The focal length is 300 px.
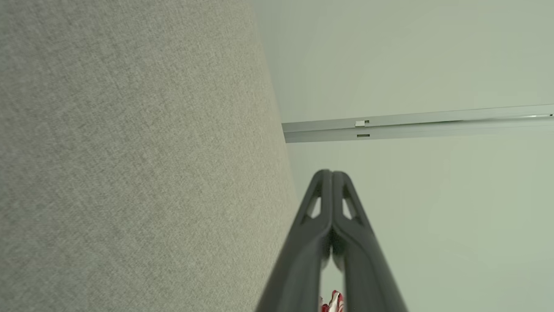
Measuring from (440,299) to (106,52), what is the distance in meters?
1.355

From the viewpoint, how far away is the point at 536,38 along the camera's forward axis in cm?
55.5

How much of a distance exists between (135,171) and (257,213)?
0.161 metres

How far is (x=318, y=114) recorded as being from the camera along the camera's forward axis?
76.3 centimetres

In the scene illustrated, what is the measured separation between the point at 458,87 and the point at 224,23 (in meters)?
0.609

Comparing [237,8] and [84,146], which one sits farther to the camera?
[237,8]

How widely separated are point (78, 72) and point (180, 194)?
91mm

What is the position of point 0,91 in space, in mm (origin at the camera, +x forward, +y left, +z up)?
(117, 98, 23)

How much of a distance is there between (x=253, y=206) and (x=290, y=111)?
50.1cm

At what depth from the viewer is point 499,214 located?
82.8cm

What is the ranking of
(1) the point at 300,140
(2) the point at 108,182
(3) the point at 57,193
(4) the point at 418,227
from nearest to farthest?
(3) the point at 57,193
(2) the point at 108,182
(1) the point at 300,140
(4) the point at 418,227

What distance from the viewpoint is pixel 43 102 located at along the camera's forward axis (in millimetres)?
130

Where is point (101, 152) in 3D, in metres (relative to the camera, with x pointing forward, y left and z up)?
(0.153, 0.082, 0.001)

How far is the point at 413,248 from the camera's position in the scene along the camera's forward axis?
974mm

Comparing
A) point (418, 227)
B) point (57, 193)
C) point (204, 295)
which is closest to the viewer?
point (57, 193)

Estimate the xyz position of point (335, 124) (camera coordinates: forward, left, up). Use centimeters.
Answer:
(77.7, -15.6, 8.5)

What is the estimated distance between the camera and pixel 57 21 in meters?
0.135

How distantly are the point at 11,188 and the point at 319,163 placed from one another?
76.4cm

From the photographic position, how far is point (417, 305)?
1141 mm

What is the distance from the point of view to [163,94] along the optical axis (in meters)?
0.193

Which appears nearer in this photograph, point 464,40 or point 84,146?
point 84,146

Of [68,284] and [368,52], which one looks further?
[368,52]

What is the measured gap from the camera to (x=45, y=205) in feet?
0.427
